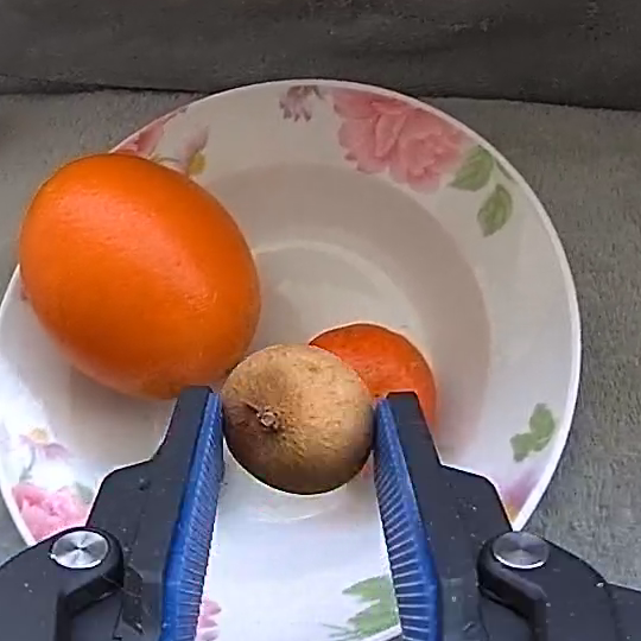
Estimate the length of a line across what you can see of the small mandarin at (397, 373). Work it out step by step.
Actual size ≈ 3.4 cm
Endpoints: (340, 326), (437, 406)
Size in pixels = sqrt((437 - 340)^2 + (406 - 326)^2) = 126 px
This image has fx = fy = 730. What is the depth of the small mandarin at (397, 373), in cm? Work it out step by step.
Distance = focal length * actual size / size in pixels = 730 * 3.4 / 126 = 19.7 cm
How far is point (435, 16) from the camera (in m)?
0.228
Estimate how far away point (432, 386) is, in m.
0.191
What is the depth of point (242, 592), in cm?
18.0
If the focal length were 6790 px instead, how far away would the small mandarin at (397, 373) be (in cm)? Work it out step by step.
Distance = focal length * actual size / size in pixels = 6790 * 3.4 / 126 = 183.2 cm
